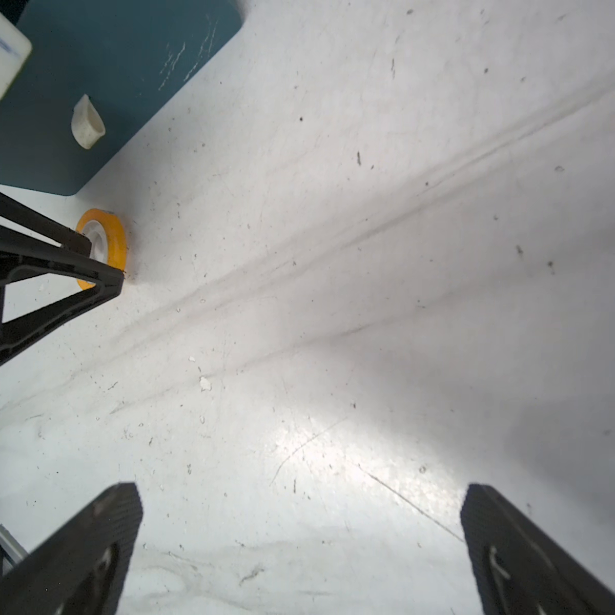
[request] Left or right: which way must the jaws travel to line up with the tape at (118,239)?
[reply] left
[request] Guess how far the tape at (118,239) is from the lens. Measure in cm.
[reply] Looks like 21.7 cm.
